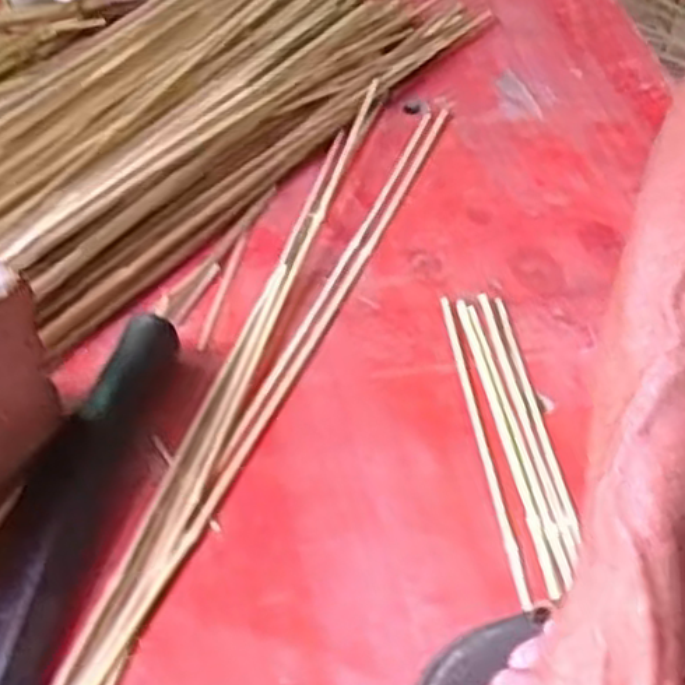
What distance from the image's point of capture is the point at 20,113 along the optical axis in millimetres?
717

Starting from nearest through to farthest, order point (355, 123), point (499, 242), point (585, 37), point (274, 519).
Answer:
point (274, 519) → point (499, 242) → point (355, 123) → point (585, 37)

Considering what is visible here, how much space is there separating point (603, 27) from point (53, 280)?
1.970 ft

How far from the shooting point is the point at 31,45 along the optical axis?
0.858m

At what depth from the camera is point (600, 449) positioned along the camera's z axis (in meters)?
0.352

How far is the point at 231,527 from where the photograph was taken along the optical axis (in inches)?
20.19

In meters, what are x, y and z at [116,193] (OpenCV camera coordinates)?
(-0.145, -0.096, 0.653)

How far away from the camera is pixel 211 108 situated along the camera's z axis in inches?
29.07

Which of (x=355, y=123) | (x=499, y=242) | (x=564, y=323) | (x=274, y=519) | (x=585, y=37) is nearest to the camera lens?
(x=274, y=519)

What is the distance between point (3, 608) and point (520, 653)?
24.0 cm

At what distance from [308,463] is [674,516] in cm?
26.0

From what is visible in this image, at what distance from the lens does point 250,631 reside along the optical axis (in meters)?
0.471

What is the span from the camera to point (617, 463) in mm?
337

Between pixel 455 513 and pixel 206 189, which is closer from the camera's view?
pixel 455 513

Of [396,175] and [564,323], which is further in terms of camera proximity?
[396,175]

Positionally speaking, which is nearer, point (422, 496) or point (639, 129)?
point (422, 496)

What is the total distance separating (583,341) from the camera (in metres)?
0.620

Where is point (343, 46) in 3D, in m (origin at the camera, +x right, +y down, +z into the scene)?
(0.001, -0.241, 0.823)

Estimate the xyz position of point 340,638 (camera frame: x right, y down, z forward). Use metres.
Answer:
(-0.001, 0.142, 0.473)

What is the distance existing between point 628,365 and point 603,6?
2.380 feet

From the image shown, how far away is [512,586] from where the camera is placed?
49.8cm

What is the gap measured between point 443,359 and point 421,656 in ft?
0.660

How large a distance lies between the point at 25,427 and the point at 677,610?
0.344 metres
